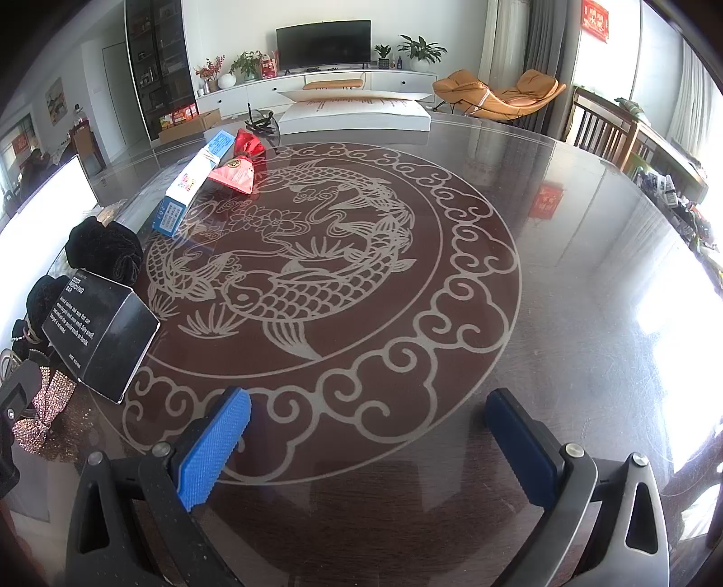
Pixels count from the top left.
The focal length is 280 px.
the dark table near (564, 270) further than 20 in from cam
no
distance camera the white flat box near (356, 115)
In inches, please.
12.2 in
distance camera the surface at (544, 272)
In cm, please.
16.5 cm
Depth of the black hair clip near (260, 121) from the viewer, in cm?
34.8 cm
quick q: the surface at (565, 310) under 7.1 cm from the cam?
no
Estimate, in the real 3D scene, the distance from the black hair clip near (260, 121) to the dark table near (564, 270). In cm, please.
45.6 cm
